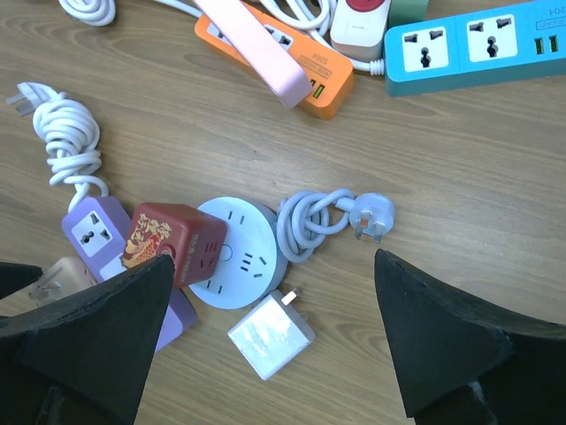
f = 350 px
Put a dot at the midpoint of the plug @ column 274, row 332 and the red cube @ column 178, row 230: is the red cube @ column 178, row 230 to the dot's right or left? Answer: left
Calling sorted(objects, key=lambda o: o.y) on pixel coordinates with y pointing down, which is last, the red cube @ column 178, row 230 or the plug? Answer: the plug
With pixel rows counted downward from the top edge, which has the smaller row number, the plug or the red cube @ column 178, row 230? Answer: the red cube
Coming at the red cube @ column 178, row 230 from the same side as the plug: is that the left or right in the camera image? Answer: right
